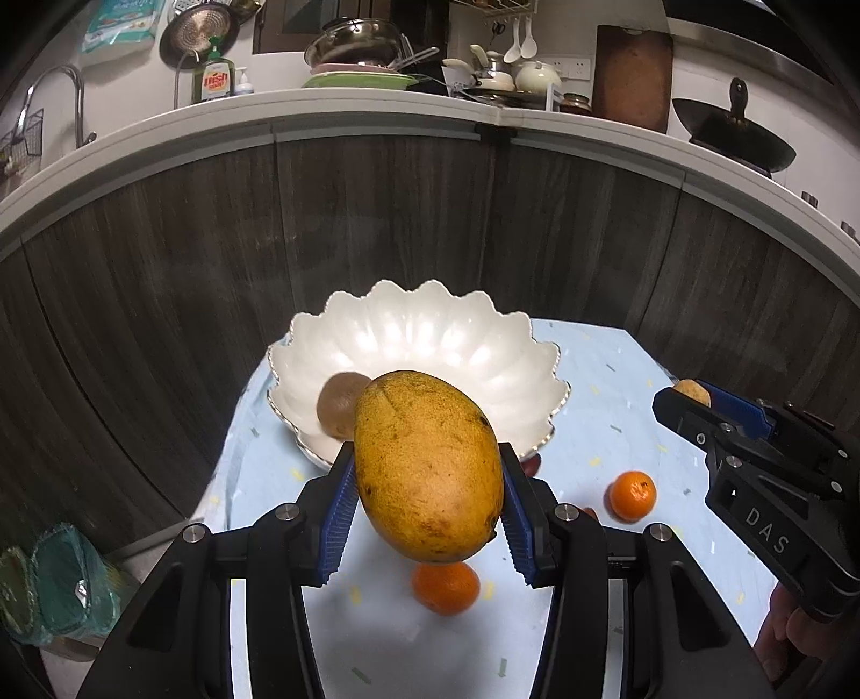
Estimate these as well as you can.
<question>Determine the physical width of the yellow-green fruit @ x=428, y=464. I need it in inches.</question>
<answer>1.7 inches</answer>
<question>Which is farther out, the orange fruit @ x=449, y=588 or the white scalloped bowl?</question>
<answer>the white scalloped bowl</answer>
